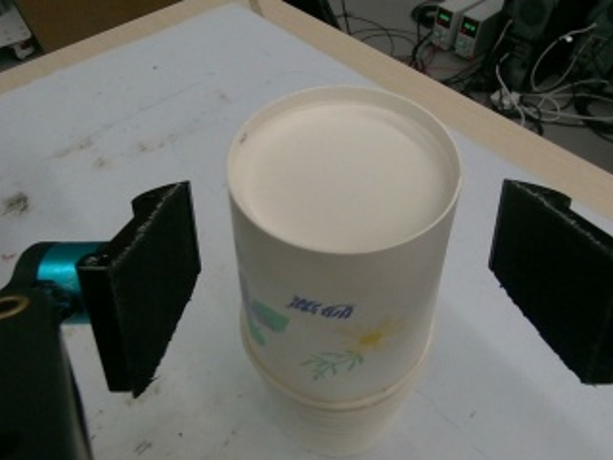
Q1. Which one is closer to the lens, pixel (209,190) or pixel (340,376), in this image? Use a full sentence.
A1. Of the two, pixel (209,190) and pixel (340,376), the one nearest the camera is pixel (340,376).

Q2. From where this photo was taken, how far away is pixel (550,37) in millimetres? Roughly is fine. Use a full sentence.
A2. Seen from the camera, pixel (550,37) lies at a depth of 1303 millimetres.

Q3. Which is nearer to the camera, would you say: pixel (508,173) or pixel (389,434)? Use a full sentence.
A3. Of pixel (508,173) and pixel (389,434), nearest the camera position is pixel (389,434).

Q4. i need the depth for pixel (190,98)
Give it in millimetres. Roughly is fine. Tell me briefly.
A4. The depth of pixel (190,98) is 425 millimetres.

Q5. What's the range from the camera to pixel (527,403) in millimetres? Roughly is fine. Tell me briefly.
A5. Pixel (527,403) sits 236 millimetres from the camera.

